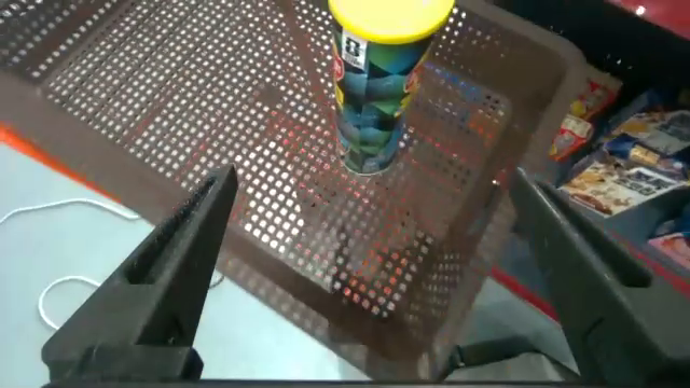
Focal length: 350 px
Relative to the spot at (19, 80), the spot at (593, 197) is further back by 26 cm.
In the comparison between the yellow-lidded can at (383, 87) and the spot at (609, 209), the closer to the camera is the yellow-lidded can at (383, 87).
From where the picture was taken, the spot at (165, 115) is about 41 cm away.
